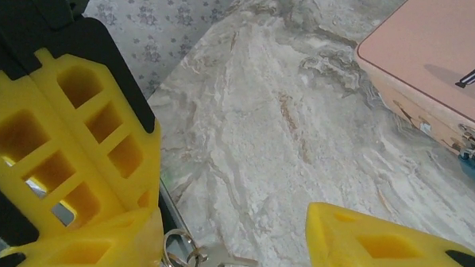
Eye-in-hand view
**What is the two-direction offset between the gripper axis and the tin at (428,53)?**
right 152mm and up 5mm

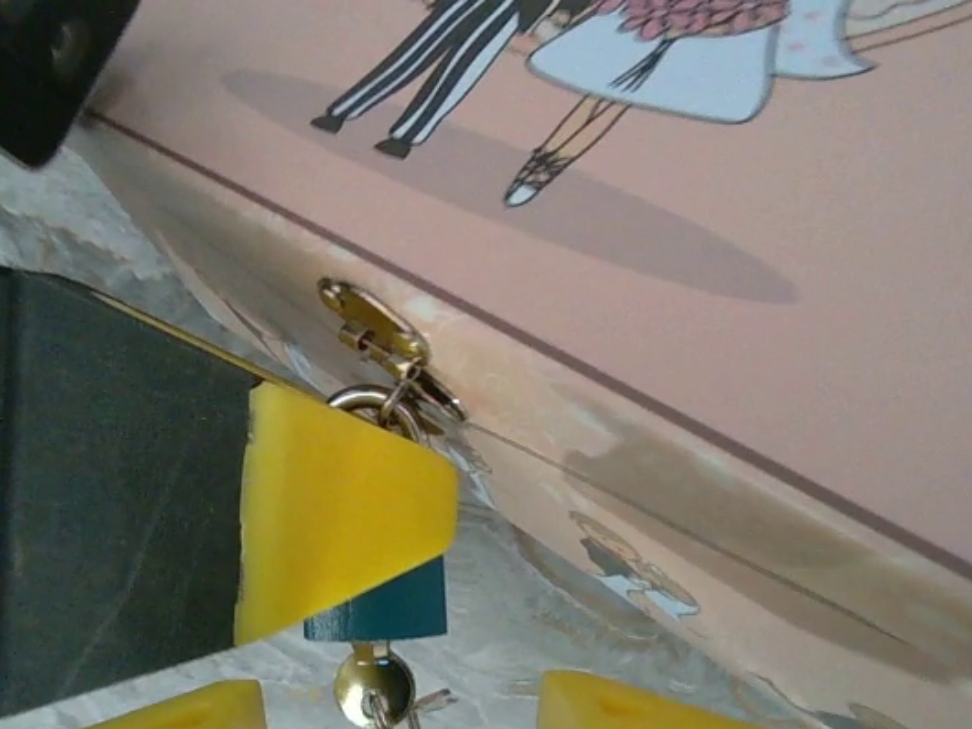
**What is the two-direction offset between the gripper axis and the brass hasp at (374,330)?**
left 4mm and up 38mm

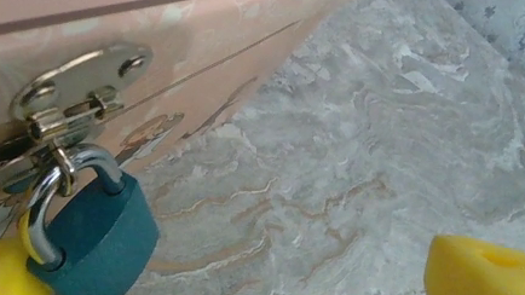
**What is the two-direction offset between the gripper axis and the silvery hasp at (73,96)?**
left 24mm and up 40mm

